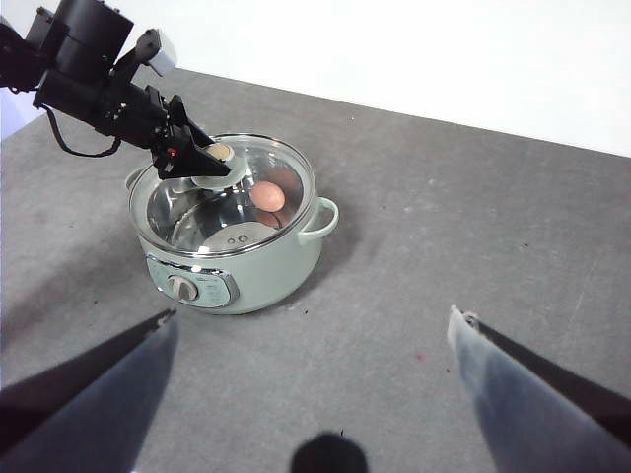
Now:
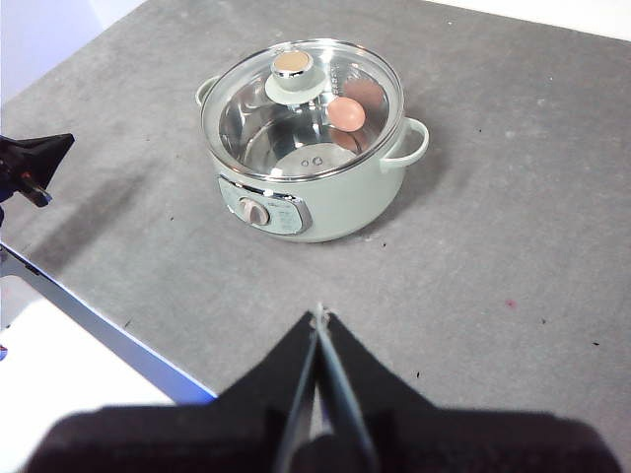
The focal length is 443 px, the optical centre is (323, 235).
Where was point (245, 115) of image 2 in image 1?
[171, 200]
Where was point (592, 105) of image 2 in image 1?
[471, 184]
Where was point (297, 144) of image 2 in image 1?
[223, 224]
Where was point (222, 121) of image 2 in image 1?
[149, 206]
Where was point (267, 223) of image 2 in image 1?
[196, 297]
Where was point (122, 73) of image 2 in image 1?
[46, 163]
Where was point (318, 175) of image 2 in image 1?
[243, 250]
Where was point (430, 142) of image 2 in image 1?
[340, 217]
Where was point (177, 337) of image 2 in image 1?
hidden
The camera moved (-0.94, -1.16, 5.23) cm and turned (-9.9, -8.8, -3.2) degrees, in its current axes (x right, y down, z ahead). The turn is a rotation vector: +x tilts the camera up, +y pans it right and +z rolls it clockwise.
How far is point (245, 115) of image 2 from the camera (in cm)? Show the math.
Match in image 1: (171, 200)
Lens distortion: small
With the camera's turn undone = (171, 200) rotated by (9.9, 8.8, 3.2) degrees = (245, 117)
Disparity in y = 117 − 115 = 2 px, too small to triangulate
Depth by eye ≈ 58.7 cm
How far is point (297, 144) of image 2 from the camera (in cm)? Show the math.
Match in image 1: (223, 224)
Lens distortion: small
With the camera's turn undone = (223, 224) rotated by (9.9, 8.8, 3.2) degrees = (294, 144)
Disparity in x = 294 − 297 = -3 px, too small to triangulate
Depth by eye ≈ 64.2 cm
